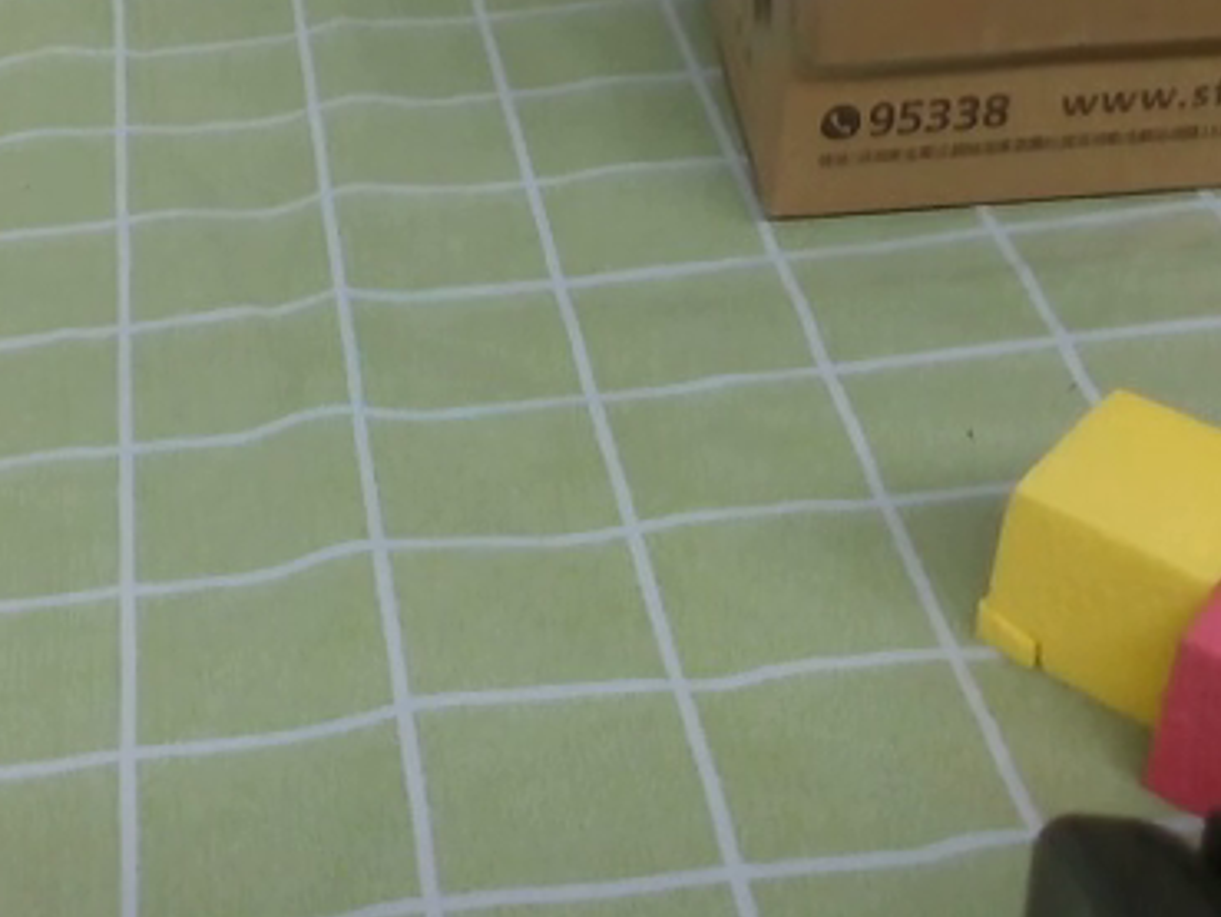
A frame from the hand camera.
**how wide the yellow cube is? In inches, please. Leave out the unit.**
1.3

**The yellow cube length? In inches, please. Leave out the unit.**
1.9

